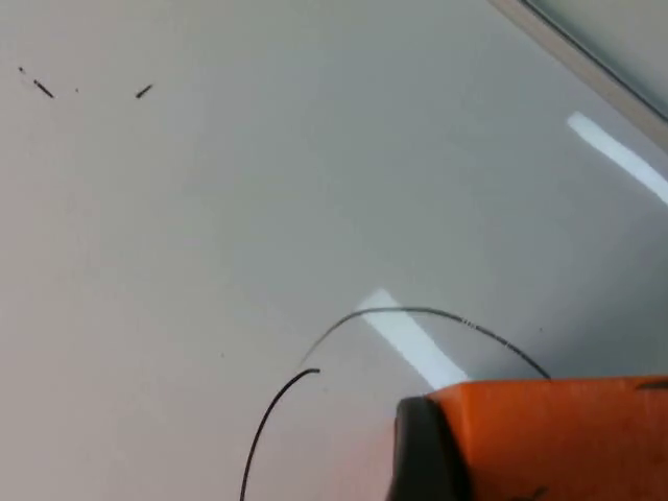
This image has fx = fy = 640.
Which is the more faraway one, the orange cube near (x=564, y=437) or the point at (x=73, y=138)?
The point at (x=73, y=138)
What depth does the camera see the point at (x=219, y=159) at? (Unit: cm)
24.9 cm
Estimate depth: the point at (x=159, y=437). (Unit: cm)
21.6 cm
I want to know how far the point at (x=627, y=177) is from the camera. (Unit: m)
0.271 m
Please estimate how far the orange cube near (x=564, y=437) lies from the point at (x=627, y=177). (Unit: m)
0.196 m
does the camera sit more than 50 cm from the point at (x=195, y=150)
No
